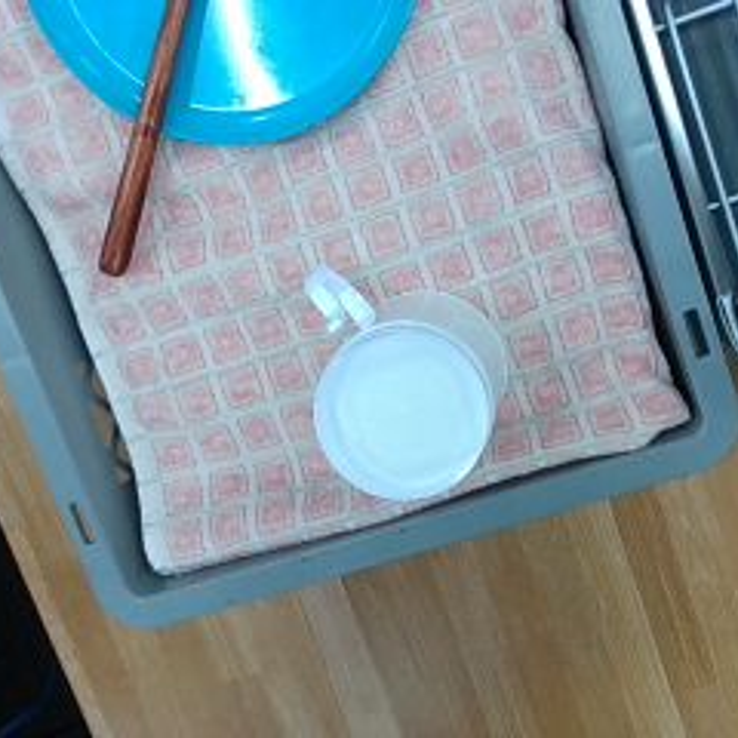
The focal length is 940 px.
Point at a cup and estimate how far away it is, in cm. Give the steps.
Location: (407, 407)
Opposite edges: (324, 376), (492, 411)
Size in pixels = √((492 - 324)² + (411 - 376)²) = 172 px
True size ≈ 6.4 cm
Distance from the camera = focal length × true size / size in pixels = 940 × 6.4 / 172 = 35.0 cm
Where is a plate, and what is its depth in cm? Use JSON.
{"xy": [235, 56], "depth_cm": 40.0}
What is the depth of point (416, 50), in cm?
39.6
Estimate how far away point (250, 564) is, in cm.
42.5
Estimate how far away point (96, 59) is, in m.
0.405
